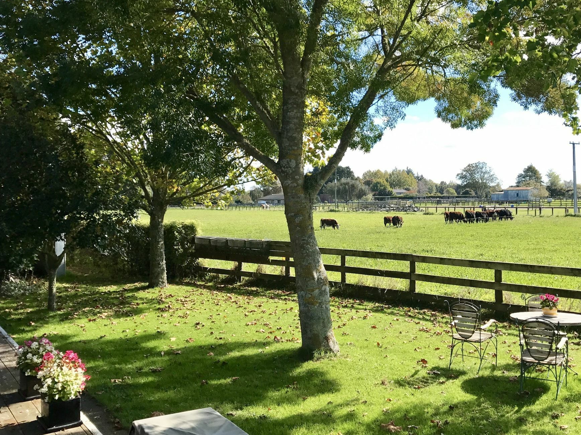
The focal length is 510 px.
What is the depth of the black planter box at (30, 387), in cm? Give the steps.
Opposite edges: (24, 373), (24, 400)
Real size ≈ 30.3 cm
Size in pixels = 400 − 373 = 27 px
Depth = focal length × real size / size in pixels = 510 × 30.3 / 27 = 572.3 cm
